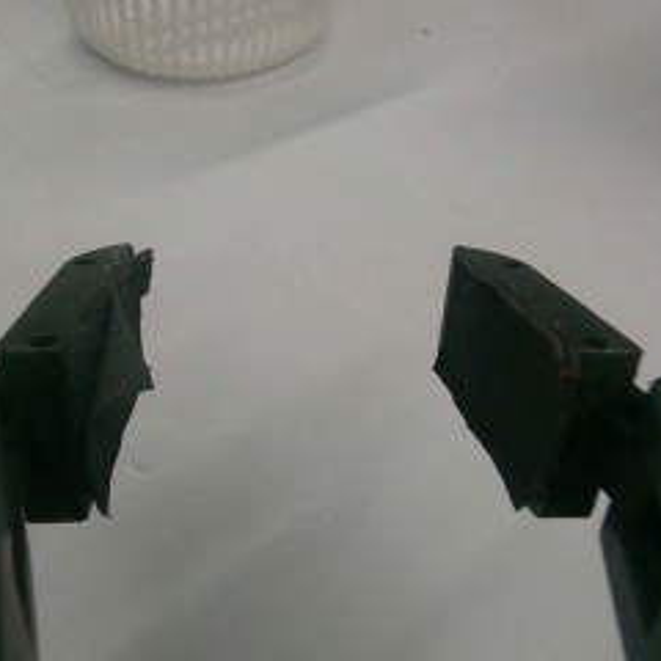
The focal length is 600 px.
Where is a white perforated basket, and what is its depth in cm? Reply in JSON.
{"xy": [169, 37], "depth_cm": 24.1}
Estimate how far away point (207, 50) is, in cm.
24.5
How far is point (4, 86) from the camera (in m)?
0.25
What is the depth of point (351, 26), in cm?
30.5
